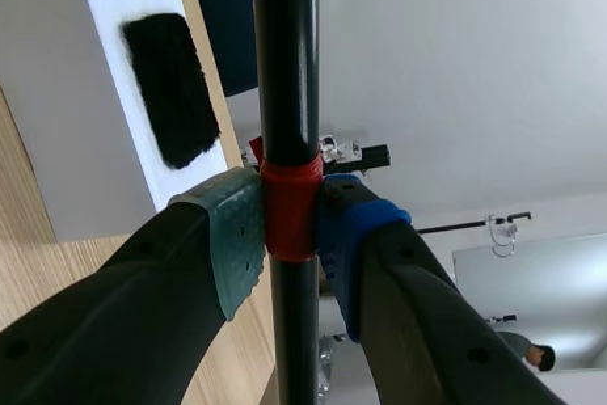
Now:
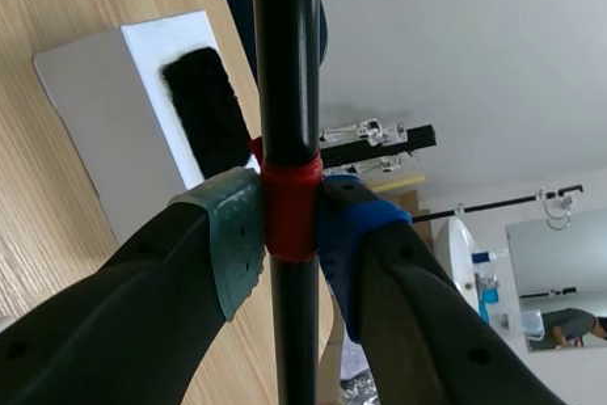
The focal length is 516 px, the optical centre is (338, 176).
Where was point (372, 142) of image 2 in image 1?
[327, 158]
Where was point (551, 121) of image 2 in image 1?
[501, 149]
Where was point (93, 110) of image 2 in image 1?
[36, 67]
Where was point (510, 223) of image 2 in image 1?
[457, 248]
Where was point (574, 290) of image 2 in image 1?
[514, 318]
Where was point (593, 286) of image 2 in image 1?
[531, 315]
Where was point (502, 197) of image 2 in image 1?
[450, 222]
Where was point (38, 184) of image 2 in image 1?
out of view
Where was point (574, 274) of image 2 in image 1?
[514, 302]
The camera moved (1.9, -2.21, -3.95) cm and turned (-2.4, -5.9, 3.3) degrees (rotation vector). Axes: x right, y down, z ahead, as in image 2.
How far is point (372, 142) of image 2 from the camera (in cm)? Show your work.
In image 1: (327, 158)
Lens distortion: small
Corrected for the turn = (327, 158) rotated by (2.4, 5.9, -3.3) degrees = (379, 135)
Parallax in x = 379 − 372 = 7 px, too small to triangulate
Depth ≈ 200.4 cm
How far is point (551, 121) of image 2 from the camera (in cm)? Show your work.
In image 1: (501, 149)
Lens distortion: small
Corrected for the turn = (501, 149) rotated by (2.4, 5.9, -3.3) degrees = (560, 114)
Parallax in x = 560 − 551 = 9 px, too small to triangulate
Depth ≈ 221.3 cm
